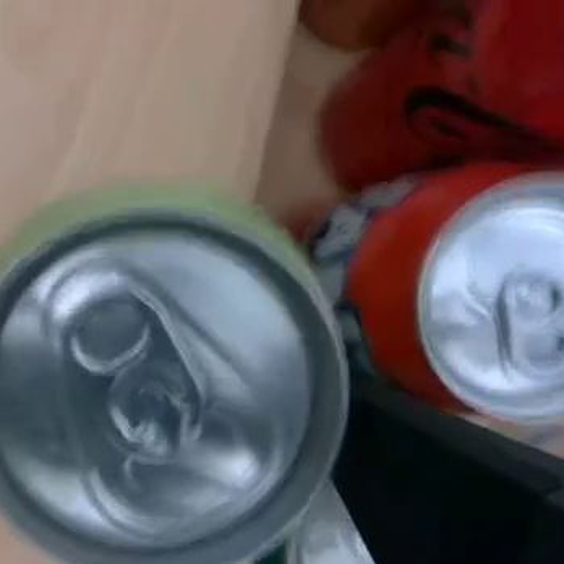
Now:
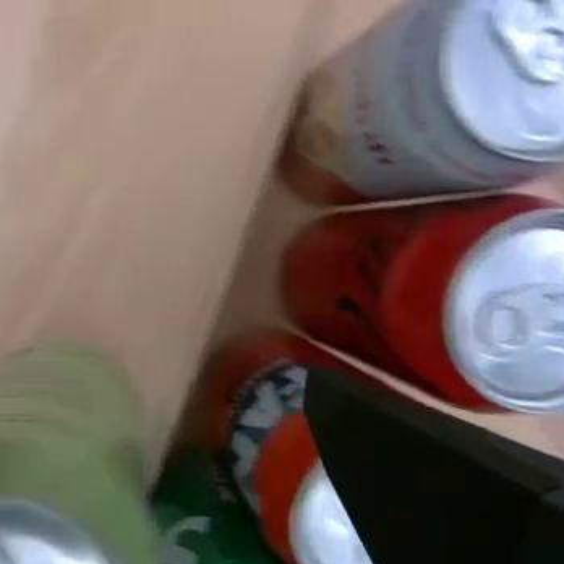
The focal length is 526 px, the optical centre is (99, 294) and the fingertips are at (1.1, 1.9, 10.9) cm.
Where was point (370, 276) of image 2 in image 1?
[448, 48]
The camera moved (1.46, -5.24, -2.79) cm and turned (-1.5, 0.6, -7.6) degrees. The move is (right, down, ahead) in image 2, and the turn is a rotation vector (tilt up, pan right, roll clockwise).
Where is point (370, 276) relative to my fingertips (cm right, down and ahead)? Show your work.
In image 1: (448, 48)
Lens distortion: small
Without the rotation = (448, 48) rotated by (1.5, -0.6, 7.6) degrees = (474, 81)
Shift in y = 81 - 276 = -195 px
Pixels from centre = 81 - 294 = -213 px
Depth = (focal length * move down - pixels from centre * move ahead) / shift = (526 * (-5.24) - (-213) * (-2.79)) / (-195) = (-2756.24 - 594.27) / (-195) = -3350.51 / (-195) = 17.2 cm
Right of the camera = (x - centre x) * depth / focal length = (370 - 99) * 17.2 / 526 = 8.9 cm
Down from the camera = (y - centre y) * depth / focal length = (276 - 294) * 17.2 / 526 = -0.6 cm
Offset = (right, down, depth) - fingertips = (8.9, -0.6, 17.2) - (1.1, 1.9, 10.9) = (7.8, -2.5, 6.3) cm
Between the fingers? no
